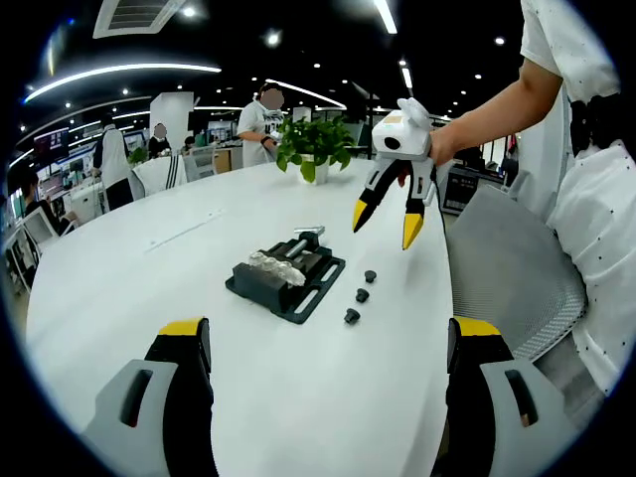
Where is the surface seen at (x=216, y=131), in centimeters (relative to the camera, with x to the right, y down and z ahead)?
(-322.2, -294.4, 508.9)

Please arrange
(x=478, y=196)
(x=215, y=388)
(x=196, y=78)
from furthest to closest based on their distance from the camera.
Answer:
(x=196, y=78) → (x=478, y=196) → (x=215, y=388)

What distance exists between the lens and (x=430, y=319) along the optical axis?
0.243m

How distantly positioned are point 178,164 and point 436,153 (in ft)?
4.054

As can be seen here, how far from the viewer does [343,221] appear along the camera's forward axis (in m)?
0.535

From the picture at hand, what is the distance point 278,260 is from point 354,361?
164 millimetres

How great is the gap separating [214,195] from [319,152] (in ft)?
1.486

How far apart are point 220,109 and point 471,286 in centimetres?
700.0

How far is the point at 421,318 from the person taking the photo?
0.247 metres

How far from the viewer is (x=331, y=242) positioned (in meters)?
0.431

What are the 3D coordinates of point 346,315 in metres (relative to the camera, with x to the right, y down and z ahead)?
(0.026, 0.104, 0.246)

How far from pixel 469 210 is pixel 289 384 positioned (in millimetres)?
491

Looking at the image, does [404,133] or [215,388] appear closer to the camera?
[215,388]

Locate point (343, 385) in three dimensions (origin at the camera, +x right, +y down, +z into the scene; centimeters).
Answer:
(1.8, 15.2, 16.8)

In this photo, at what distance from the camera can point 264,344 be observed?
0.209 m

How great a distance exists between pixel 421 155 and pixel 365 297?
211mm

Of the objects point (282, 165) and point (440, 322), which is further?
point (282, 165)

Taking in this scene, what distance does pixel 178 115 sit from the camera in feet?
13.169

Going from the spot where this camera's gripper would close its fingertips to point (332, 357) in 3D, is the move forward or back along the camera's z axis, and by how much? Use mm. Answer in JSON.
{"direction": "forward", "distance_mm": 83}

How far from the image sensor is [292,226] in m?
0.500

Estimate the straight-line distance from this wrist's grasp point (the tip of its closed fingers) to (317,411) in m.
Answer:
0.109

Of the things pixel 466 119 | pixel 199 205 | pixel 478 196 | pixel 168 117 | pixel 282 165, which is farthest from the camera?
pixel 168 117

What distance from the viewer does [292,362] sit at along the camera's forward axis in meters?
0.191

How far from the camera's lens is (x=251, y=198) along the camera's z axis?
70.2 cm

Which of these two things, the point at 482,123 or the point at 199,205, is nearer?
the point at 482,123

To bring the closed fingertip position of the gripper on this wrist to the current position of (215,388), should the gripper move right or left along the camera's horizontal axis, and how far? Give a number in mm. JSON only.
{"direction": "left", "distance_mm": 115}

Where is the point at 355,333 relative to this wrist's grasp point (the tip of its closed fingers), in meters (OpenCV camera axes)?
(0.032, 0.063, 0.114)
